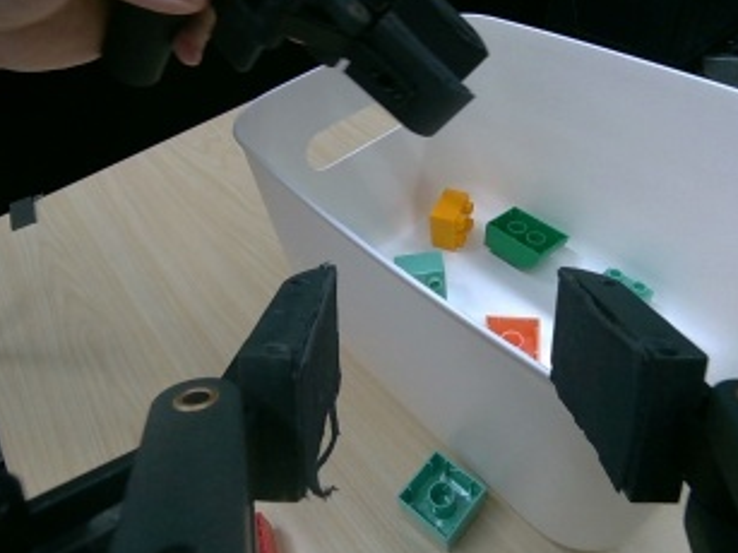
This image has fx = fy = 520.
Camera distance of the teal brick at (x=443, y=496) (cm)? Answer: about 26.3 cm
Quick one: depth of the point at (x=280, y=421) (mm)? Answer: about 71 mm
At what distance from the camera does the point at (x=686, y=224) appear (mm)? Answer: about 280 mm
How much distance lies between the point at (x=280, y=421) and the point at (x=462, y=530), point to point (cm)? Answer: about 21.4 cm
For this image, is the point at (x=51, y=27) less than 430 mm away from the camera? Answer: yes
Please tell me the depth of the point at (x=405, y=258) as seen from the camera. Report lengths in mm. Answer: about 342 mm
